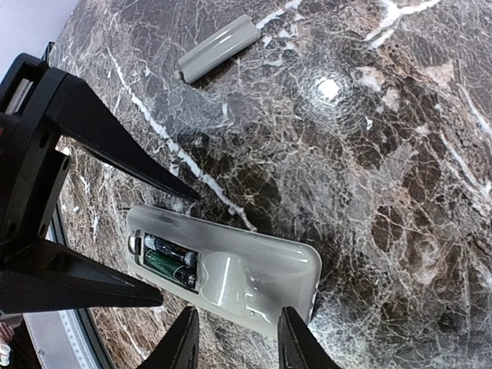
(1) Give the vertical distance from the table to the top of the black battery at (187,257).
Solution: 2.2 cm
